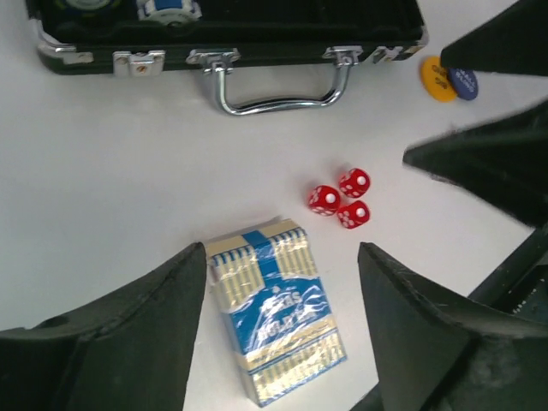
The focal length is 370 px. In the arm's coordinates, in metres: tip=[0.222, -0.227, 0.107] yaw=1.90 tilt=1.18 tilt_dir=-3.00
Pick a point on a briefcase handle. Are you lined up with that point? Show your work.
Briefcase handle: pixel (215, 60)
Spot straight below the gripper: (228, 267)
Gap right in the picture ≈ -0.017 m
Gap up in the picture ≈ 0.129 m
Picture right, in the arm's axes = (cos(yaw), sin(yaw)) = (cos(1.90), sin(1.90)) = (-0.323, 0.946)
Picture up, in the arm's axes = (-sin(yaw), cos(yaw)) = (-0.946, -0.323)
Move = gap right * picture right + gap up * picture up = -0.017 * (-0.323, 0.946) + 0.129 * (-0.946, -0.323) = (-0.117, -0.058) m
Target = tip + move = (0.222, -0.227) + (-0.117, -0.058) = (0.105, -0.285) m
Length of the move = sqrt((-0.117)^2 + (-0.058)^2) = 0.131 m
Lined up (within 0.02 m)? 0.131 >= 0.02, so no
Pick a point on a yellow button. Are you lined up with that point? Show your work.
Yellow button: pixel (439, 77)
Spot straight below the gripper: (228, 267)
Gap right in the picture ≈ 0.213 m
Gap up in the picture ≈ 0.197 m
Picture right, in the arm's axes = (cos(yaw), sin(yaw)) = (cos(1.90), sin(1.90)) = (-0.323, 0.946)
Picture up, in the arm's axes = (-sin(yaw), cos(yaw)) = (-0.946, -0.323)
Move = gap right * picture right + gap up * picture up = 0.213 * (-0.323, 0.946) + 0.197 * (-0.946, -0.323) = (-0.255, 0.138) m
Target = tip + move = (0.222, -0.227) + (-0.255, 0.138) = (-0.033, -0.089) m
Length of the move = sqrt((-0.255)^2 + 0.138^2) = 0.290 m
Lined up (within 0.02 m)? 0.290 >= 0.02, so no
